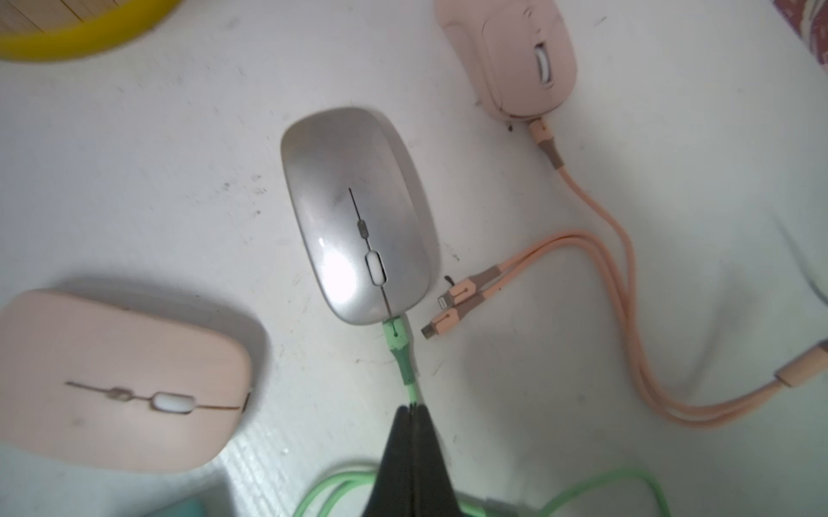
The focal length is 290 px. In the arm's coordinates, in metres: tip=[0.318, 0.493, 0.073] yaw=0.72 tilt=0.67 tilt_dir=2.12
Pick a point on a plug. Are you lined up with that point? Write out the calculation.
Plug: at (396, 336)
Spot straight below the gripper: (398, 382)
Offset right in the image ≈ -0.001 m
Offset up in the image ≈ 0.021 m
Image right, in the arm's axes = (cos(yaw), sin(yaw)) = (cos(0.72), sin(0.72)) = (0.752, 0.659)
Image up, in the arm's axes = (-sin(yaw), cos(yaw)) = (-0.659, 0.752)
Move = offset right × image right + offset up × image up = -0.001 × (0.752, 0.659) + 0.021 × (-0.659, 0.752) = (-0.015, 0.015) m
Target = tip + move = (0.318, 0.493) + (-0.015, 0.015) = (0.303, 0.508) m
Length of the move = √((-0.015)² + 0.015²) = 0.021 m
Lined up (within 0.02 m)? 0.021 ≥ 0.02, so no
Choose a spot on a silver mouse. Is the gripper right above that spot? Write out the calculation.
Silver mouse: at (359, 215)
Spot straight below the gripper: (398, 382)
Offset right in the image ≈ -0.023 m
Offset up in the image ≈ 0.077 m
Image right, in the arm's axes = (cos(yaw), sin(yaw)) = (cos(0.72), sin(0.72)) = (0.752, 0.659)
Image up, in the arm's axes = (-sin(yaw), cos(yaw)) = (-0.659, 0.752)
Move = offset right × image right + offset up × image up = -0.023 × (0.752, 0.659) + 0.077 × (-0.659, 0.752) = (-0.068, 0.043) m
Target = tip + move = (0.318, 0.493) + (-0.068, 0.043) = (0.250, 0.536) m
Length of the move = √((-0.068)² + 0.043²) = 0.080 m
Lined up (within 0.02 m)? 0.080 ≥ 0.02, so no
